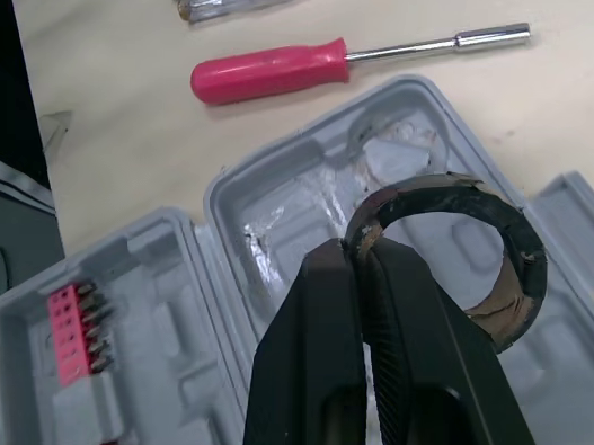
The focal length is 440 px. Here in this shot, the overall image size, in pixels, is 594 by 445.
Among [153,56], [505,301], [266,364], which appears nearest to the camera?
[266,364]

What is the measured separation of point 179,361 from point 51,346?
77mm

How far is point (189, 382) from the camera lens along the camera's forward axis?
0.656 feet

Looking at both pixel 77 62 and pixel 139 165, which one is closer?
pixel 139 165

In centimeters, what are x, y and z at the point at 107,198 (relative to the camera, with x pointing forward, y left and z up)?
(26.5, 11.2, 1.4)

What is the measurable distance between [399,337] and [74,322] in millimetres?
200

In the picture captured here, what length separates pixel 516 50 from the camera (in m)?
0.220

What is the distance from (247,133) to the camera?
25.1 cm

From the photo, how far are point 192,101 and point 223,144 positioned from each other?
0.042m

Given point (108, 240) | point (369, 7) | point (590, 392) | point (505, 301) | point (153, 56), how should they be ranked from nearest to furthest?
point (505, 301), point (590, 392), point (108, 240), point (369, 7), point (153, 56)

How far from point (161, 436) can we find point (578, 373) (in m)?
0.171

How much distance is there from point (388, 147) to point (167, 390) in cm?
15.2

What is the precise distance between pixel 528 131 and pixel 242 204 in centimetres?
14.3

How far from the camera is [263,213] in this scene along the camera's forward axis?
0.222 metres

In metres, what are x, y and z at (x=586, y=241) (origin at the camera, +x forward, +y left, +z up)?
(0.157, -0.106, -0.007)

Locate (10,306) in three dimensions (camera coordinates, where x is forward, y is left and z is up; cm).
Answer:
(23.2, 14.8, -4.4)

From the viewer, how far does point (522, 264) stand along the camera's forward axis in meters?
0.084

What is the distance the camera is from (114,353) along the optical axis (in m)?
0.219

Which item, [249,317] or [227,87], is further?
[227,87]

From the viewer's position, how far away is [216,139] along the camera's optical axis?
0.256 meters

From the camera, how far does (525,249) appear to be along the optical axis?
0.084m

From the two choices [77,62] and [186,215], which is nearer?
[186,215]

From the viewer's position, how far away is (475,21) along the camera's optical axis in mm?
234
